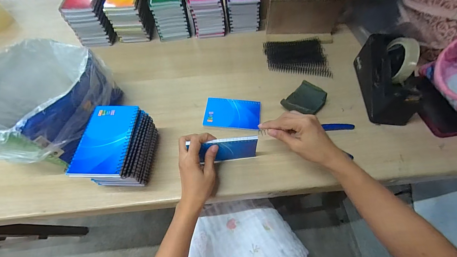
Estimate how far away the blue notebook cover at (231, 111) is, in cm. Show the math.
Edges: (205, 111), (260, 116)
Real size ~ 13.1 cm
Size in the image = sqrt((260 - 205)**2 + (116 - 111)**2) = 55 px
Focal length ~ 210 px
Distance from the camera = focal length * real size / size in the image = 210 * 13.1 / 55 = 50.0 cm
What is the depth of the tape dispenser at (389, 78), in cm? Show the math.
Edges: (387, 34), (387, 124)
Real size ~ 19.9 cm
Size in the image = 124 - 34 = 90 px
Distance from the camera = focal length * real size / size in the image = 210 * 19.9 / 90 = 46.4 cm
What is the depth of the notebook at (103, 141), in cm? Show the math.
Edges: (113, 106), (92, 177)
Real size ~ 12.8 cm
Size in the image = sqrt((113 - 92)**2 + (177 - 106)**2) = 74 px
Distance from the camera = focal length * real size / size in the image = 210 * 12.8 / 74 = 36.3 cm
